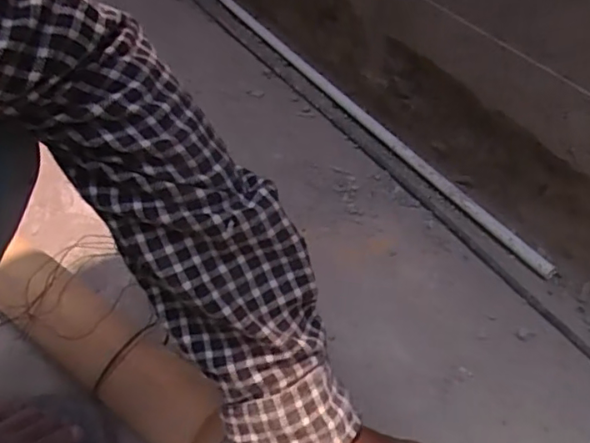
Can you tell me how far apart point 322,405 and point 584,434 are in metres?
0.324

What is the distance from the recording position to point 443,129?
67.4cm

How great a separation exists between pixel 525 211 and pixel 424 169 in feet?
0.450

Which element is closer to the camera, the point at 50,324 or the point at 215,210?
the point at 215,210

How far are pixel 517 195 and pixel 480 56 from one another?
0.184 m

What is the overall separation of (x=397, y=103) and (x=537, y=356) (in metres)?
0.359

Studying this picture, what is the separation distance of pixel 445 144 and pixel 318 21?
272 mm

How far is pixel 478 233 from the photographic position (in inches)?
25.69

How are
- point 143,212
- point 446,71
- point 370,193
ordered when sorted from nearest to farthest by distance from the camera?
1. point 143,212
2. point 446,71
3. point 370,193

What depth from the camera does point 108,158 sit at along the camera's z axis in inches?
10.92

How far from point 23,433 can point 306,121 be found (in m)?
0.504

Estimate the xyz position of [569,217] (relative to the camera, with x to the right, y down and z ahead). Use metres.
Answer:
(0.291, -0.004, 0.568)

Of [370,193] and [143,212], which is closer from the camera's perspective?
[143,212]

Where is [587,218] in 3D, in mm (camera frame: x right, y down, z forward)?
(297, -2, 544)

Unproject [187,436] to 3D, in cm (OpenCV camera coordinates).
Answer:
(-8.7, 17.7, 49.0)

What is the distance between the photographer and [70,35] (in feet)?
0.818

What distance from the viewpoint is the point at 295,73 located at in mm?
888

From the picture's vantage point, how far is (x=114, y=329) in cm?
53.6

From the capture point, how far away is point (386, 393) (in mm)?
543

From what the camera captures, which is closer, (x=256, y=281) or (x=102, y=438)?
(x=256, y=281)

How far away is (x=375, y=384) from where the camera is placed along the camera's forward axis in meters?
0.550

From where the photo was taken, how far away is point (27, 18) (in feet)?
0.778

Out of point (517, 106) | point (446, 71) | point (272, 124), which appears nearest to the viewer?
point (517, 106)
